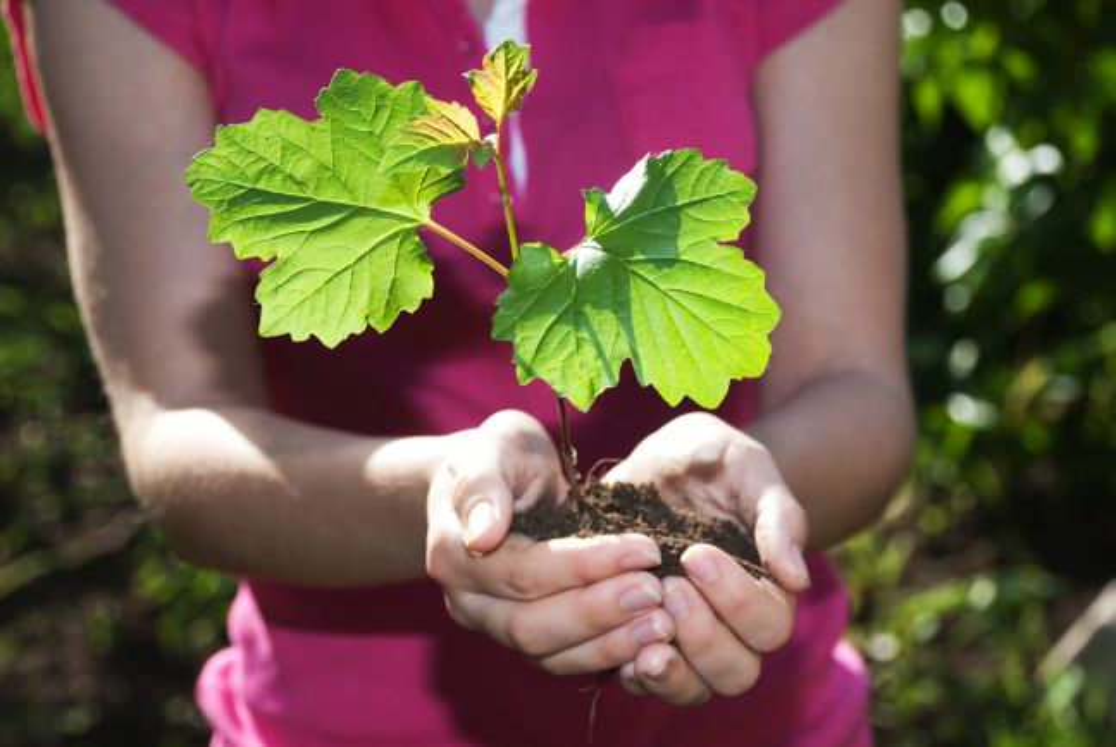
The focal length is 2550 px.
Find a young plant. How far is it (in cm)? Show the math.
Pixel: (548, 300)
Edges: (197, 160), (775, 315)
Size in pixels = sqrt((775 - 197)^2 + (315 - 160)^2) = 598 px
True size: about 21.8 cm
Depth = focal length * true size / size in pixels = 2550 * 21.8 / 598 = 93.0 cm
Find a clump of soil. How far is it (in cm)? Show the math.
Pixel: (638, 518)
Edges: (515, 515), (755, 544)
Size in pixels = sqrt((755 - 515)^2 + (544 - 515)^2) = 242 px
True size: about 9.5 cm
Depth = focal length * true size / size in pixels = 2550 * 9.5 / 242 = 100.1 cm
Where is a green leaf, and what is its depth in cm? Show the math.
Pixel: (644, 288)
Edges: (517, 364), (748, 219)
Size in pixels = sqrt((748 - 517)^2 + (364 - 219)^2) = 273 px
True size: about 9.8 cm
Depth = focal length * true size / size in pixels = 2550 * 9.8 / 273 = 91.5 cm
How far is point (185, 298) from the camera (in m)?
1.143
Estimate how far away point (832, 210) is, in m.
1.199
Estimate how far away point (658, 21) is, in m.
1.187
